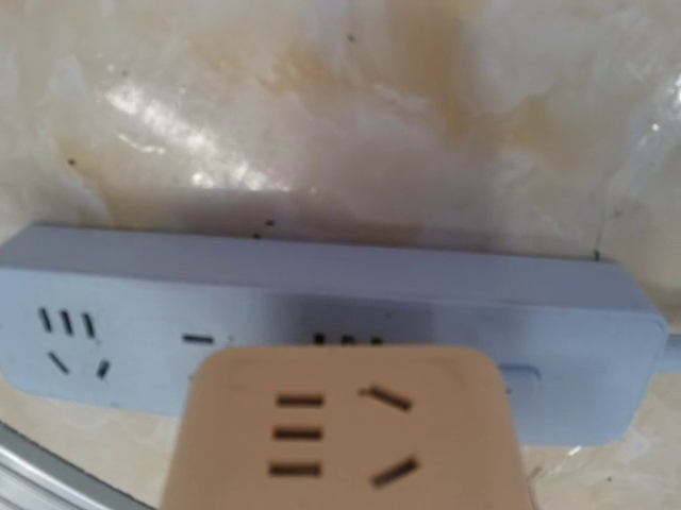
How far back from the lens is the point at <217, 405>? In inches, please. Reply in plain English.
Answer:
Close to 3.3 inches.
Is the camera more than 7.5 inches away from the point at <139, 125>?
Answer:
no
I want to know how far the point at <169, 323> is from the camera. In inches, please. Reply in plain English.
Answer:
Around 4.8 inches.
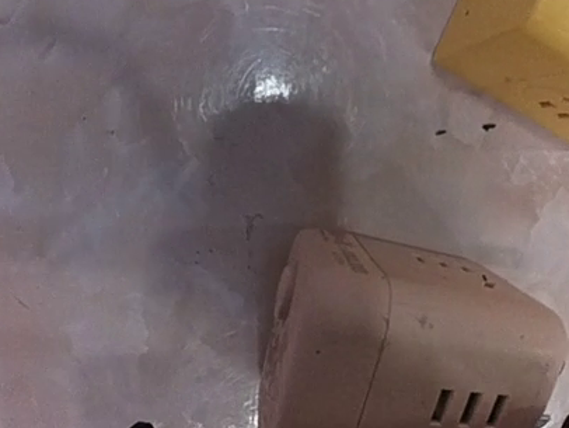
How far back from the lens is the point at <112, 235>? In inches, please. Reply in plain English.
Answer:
Close to 5.5 inches.
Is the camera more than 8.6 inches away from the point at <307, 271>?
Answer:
no
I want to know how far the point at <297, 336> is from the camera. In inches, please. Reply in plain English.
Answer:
Around 3.5 inches.
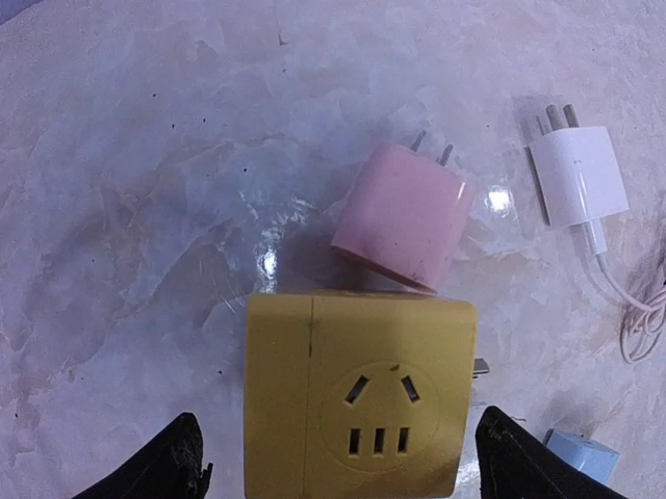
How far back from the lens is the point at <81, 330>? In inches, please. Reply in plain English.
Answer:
Close to 5.2 inches.
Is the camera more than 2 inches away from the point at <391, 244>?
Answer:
yes
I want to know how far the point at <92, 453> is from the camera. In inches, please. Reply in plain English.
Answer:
Around 5.0 inches.
